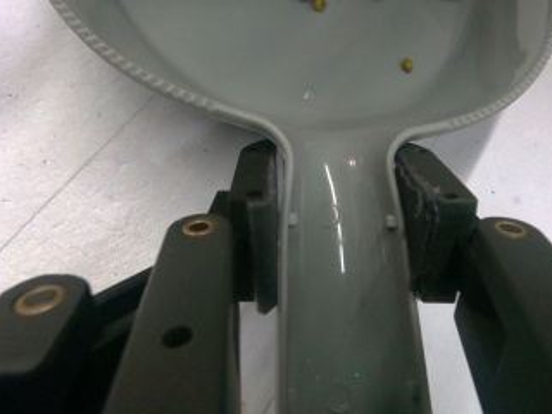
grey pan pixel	332,59
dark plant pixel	not in the image
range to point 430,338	123 millimeters
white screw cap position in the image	white screw cap not found
